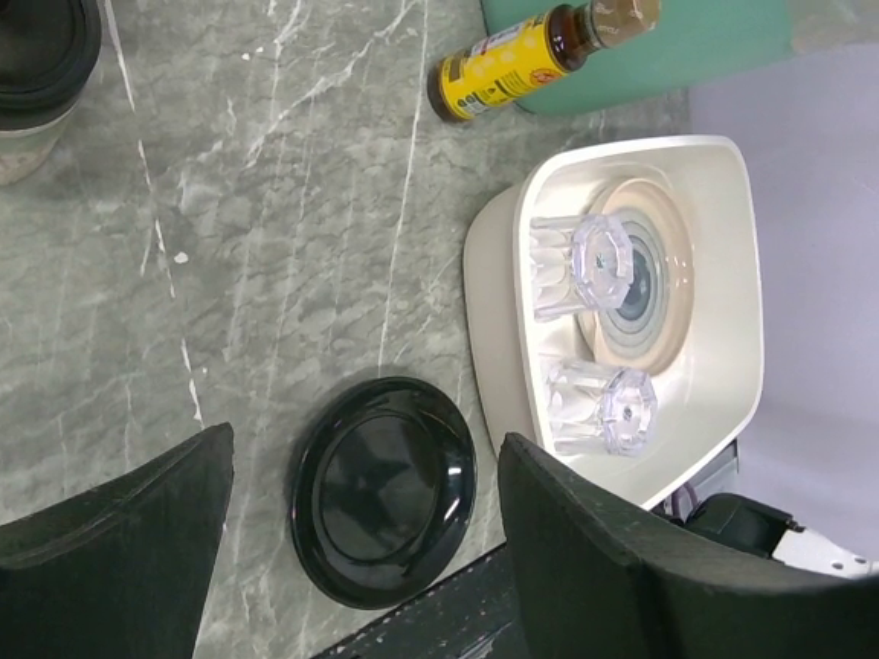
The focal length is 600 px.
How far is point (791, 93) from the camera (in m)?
0.609
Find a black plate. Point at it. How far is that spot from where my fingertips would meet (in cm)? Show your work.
Where the fingertips would meet: at (364, 441), depth ≈ 14.9 cm
Black plate: at (382, 502), depth ≈ 39.5 cm
Ahead = object depth - fingertip depth = 39.5 - 14.9 = 24.6 cm
Right of the fingertips ≈ 0.2 cm
Down from the fingertips ≈ 7.0 cm
Total distance = sqrt(ahead^2 + right^2 + down^2) = sqrt(24.6^2 + 0.2^2 + 7.0^2) = 25.6 cm
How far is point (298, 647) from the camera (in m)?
0.368
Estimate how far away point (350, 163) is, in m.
0.378
